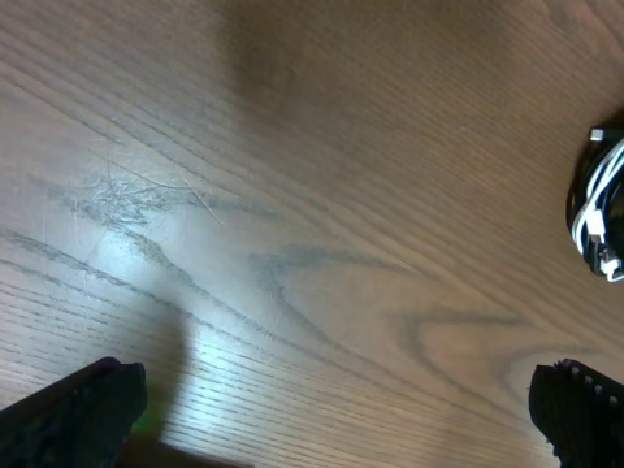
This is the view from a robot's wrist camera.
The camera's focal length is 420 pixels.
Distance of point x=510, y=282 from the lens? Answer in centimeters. 30.5 cm
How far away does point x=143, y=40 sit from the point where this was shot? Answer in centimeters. 21.9 cm
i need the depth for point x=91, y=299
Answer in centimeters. 25.7 cm
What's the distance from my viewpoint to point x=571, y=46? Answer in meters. 0.255 m
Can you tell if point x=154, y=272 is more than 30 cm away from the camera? no
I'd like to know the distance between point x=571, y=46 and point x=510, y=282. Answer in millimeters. 164 mm
